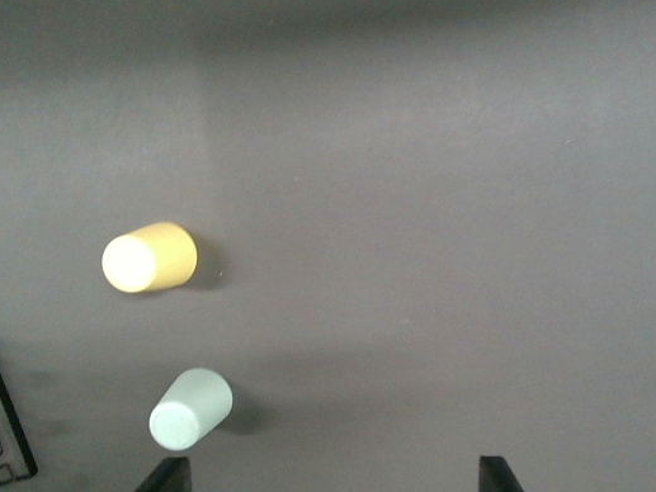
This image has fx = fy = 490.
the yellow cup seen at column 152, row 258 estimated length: 10.3 cm.
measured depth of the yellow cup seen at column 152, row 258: 49.6 cm.
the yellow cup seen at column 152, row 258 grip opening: 6.5 cm.
